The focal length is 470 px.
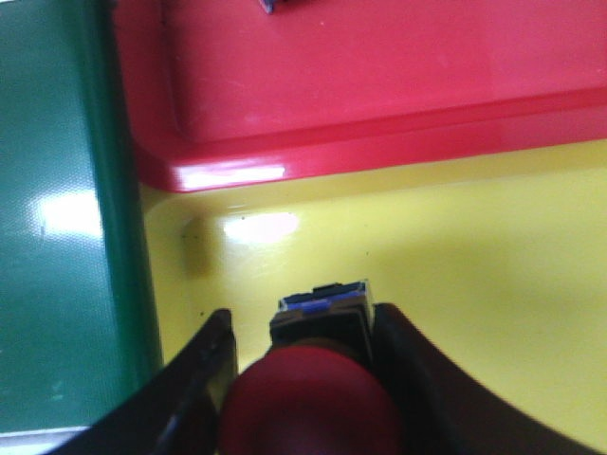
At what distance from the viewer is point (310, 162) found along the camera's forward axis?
194mm

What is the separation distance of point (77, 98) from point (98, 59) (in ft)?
0.052

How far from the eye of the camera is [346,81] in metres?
0.221

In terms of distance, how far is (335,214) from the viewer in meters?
0.225

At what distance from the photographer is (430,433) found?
0.072 metres

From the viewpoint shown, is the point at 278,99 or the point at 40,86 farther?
the point at 278,99

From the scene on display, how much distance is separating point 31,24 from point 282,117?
0.106 m

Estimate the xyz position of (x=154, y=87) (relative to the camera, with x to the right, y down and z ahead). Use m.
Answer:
(-0.065, -0.058, 0.210)

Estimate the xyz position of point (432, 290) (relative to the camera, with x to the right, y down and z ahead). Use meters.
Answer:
(0.064, 0.035, 0.224)

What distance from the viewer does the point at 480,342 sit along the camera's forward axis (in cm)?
22.4

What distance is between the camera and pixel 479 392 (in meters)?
0.076

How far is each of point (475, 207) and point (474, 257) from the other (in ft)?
0.078

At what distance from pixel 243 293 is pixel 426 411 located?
0.539ft

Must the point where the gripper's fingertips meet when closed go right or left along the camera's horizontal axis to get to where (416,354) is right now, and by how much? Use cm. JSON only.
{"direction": "right", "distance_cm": 1.9}

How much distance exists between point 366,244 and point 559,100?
10.5 centimetres

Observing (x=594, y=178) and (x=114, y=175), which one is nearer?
(x=114, y=175)

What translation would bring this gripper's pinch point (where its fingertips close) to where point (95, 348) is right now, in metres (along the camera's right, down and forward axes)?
(-0.074, 0.014, 0.048)

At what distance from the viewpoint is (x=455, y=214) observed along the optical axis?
0.222 meters

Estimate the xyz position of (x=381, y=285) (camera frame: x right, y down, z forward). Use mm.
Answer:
(39, 33, 226)

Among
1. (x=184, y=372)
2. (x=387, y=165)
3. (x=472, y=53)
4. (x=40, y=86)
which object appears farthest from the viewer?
(x=472, y=53)

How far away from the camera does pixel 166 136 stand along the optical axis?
21.4cm

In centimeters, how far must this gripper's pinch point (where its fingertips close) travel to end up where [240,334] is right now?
12.3

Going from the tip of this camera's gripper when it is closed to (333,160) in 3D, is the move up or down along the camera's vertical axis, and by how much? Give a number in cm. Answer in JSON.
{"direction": "up", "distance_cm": 5.5}

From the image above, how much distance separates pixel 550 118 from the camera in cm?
18.7

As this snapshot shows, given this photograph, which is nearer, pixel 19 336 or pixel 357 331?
pixel 357 331

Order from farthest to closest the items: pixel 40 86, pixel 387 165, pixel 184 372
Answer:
pixel 387 165 > pixel 40 86 > pixel 184 372

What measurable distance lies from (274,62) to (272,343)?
152 millimetres
